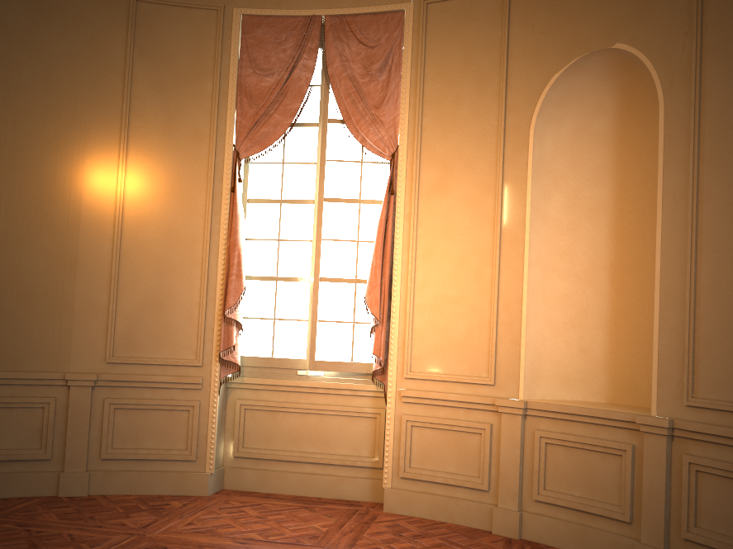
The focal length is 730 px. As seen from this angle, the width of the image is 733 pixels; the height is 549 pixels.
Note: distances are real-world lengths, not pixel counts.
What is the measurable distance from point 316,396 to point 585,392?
2052 mm

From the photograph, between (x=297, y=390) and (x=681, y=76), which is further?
(x=297, y=390)

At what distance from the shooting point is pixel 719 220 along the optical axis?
3.83 meters

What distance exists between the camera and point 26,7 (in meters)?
5.50

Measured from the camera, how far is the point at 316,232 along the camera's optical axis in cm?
569

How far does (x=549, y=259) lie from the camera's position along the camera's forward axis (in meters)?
4.95

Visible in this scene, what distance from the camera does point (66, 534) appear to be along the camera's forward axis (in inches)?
173

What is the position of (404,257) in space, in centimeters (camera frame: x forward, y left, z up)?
(537, -28, 13)

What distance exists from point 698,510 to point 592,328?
56.9 inches

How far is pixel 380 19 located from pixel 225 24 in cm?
122

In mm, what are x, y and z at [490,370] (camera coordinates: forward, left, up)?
(4929, -842, -651)

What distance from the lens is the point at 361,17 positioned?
570 cm

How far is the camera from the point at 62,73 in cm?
557

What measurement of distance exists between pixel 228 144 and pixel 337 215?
1.00 metres

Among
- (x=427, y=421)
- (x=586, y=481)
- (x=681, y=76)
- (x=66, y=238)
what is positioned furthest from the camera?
(x=66, y=238)

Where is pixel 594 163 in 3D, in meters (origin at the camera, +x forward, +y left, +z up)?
(5.01, -1.57, 0.77)

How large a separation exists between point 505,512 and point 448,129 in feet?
8.82

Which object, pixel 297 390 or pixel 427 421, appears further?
pixel 297 390

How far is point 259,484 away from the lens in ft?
18.7

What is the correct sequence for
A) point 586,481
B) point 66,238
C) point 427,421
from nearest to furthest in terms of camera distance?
1. point 586,481
2. point 427,421
3. point 66,238

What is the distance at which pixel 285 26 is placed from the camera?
229 inches

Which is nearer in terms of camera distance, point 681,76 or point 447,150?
point 681,76

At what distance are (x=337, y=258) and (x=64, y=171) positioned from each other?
83.1 inches
